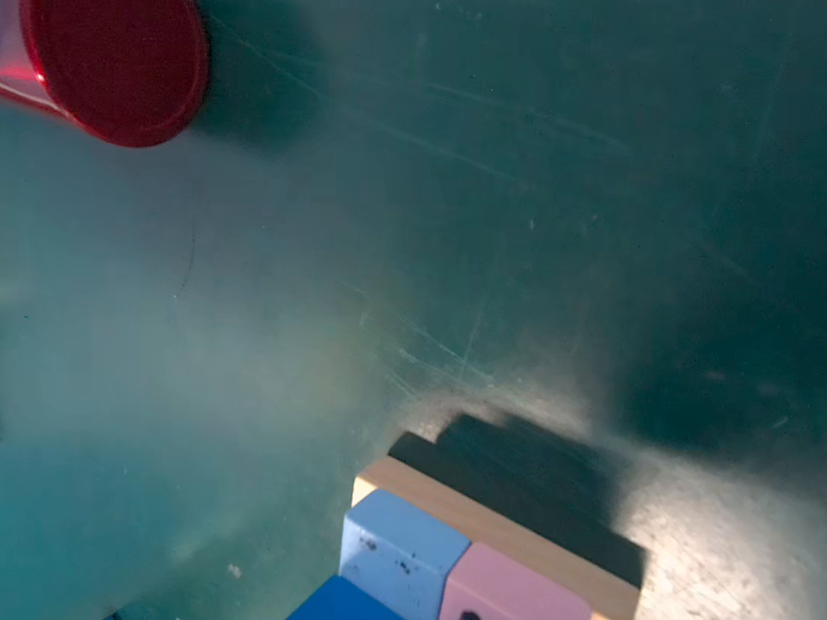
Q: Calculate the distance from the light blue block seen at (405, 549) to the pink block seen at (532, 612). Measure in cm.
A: Close to 3.0 cm.
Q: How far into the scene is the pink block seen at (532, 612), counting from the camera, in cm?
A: Around 10.7 cm.
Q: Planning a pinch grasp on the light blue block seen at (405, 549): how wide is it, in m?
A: Close to 0.027 m.
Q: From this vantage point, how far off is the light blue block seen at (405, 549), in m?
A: About 0.117 m from the camera.
